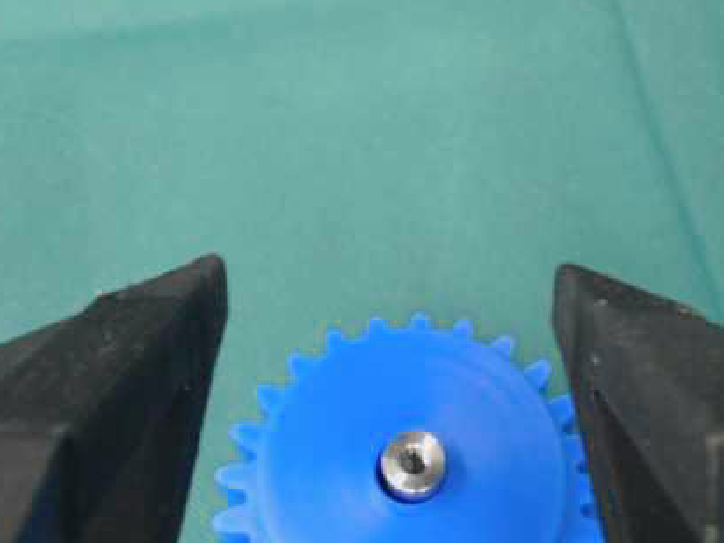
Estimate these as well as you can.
Pick the nearer of the shaft located at (412, 461) and the point at (195, 171).

The shaft located at (412, 461)

Could you estimate how far the medium gear located at (415, 506) is from the camera?

21.1 centimetres

From the camera's viewpoint, is the point at (633, 533) closer in than the point at (227, 81)? Write 1 for yes and 0 for no.

1

Which is farther out, the point at (510, 392) or the point at (427, 148)?

The point at (427, 148)

i need the depth for the point at (433, 359)

22.5 centimetres

Between the shaft located at (412, 461) and the medium gear located at (415, 506), what's the distance?

0.8 centimetres

How far into the scene is the point at (299, 166), counting from the camera?

30.2 centimetres

